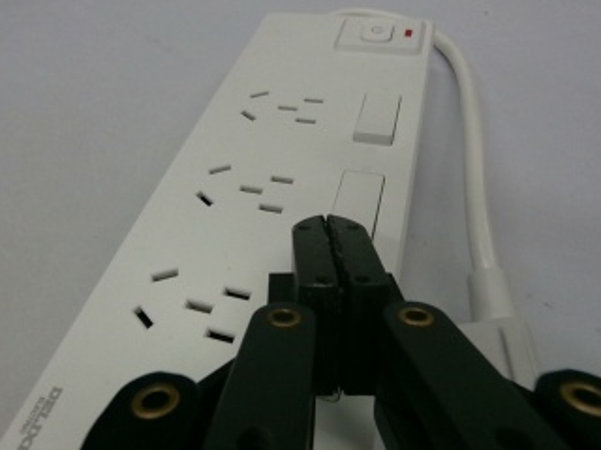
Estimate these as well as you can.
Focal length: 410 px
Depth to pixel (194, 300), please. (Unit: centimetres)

11.3 cm

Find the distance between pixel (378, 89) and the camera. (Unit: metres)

0.163 m

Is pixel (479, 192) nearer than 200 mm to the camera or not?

yep

